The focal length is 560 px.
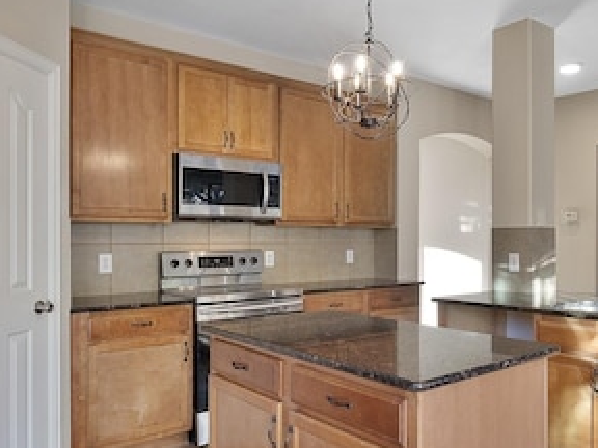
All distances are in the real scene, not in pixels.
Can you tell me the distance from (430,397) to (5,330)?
2032 millimetres

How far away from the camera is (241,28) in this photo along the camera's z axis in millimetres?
3889

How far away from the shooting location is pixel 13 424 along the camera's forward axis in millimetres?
2696

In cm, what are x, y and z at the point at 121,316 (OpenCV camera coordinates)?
(-93, 52, 326)

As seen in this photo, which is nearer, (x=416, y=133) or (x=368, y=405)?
(x=368, y=405)

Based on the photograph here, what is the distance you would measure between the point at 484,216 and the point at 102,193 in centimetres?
424

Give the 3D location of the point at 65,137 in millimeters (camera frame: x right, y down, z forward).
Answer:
(-1107, -414, 3016)

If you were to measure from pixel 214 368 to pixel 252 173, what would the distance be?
191 centimetres

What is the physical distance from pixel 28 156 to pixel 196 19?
1.52m

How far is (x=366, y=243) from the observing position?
4.92 m

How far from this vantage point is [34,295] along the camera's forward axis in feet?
9.29

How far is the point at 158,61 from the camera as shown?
12.2 feet

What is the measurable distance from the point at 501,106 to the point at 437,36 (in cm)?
72

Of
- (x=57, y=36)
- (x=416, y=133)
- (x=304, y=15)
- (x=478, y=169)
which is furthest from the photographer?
(x=478, y=169)

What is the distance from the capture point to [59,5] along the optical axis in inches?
119

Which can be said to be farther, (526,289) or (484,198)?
(484,198)

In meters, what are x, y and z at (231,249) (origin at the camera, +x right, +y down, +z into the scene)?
(-0.45, 0.20, 4.22)

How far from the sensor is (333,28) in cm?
379

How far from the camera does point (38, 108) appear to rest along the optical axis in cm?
289

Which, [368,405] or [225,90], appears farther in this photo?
[225,90]

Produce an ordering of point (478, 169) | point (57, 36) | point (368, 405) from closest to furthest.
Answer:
point (368, 405) < point (57, 36) < point (478, 169)

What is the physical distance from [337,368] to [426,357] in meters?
0.27

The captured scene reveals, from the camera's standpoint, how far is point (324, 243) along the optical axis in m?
4.69
